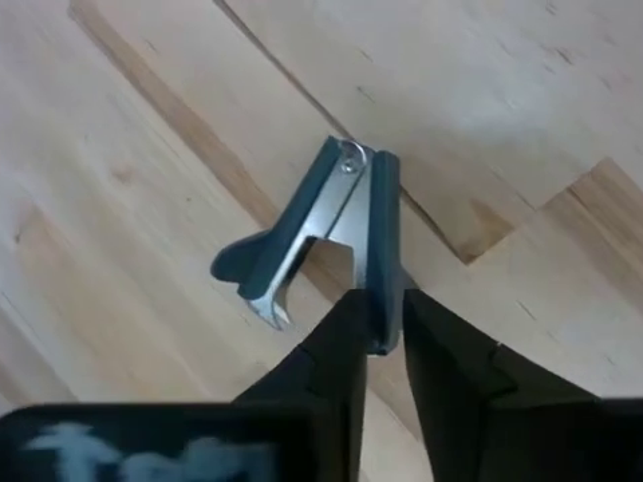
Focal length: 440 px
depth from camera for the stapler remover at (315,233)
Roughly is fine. 10 cm
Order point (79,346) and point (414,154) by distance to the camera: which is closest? point (414,154)
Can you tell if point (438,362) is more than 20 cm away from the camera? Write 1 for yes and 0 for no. 0
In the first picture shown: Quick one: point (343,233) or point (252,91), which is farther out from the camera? point (252,91)
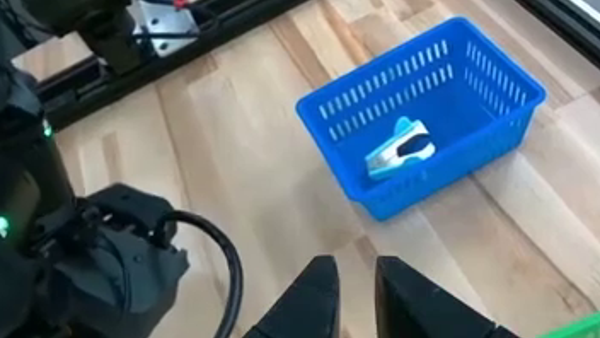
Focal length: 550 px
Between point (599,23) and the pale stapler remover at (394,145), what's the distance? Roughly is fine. 20 cm
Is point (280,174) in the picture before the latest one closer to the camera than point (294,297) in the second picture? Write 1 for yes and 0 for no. 0
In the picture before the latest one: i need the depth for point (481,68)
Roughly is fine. 10 cm
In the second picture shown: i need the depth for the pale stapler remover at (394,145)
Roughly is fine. 45 cm
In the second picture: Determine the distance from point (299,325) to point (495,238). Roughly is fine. 34 cm
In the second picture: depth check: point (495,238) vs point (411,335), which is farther point (495,238)
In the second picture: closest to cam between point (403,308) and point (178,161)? point (403,308)
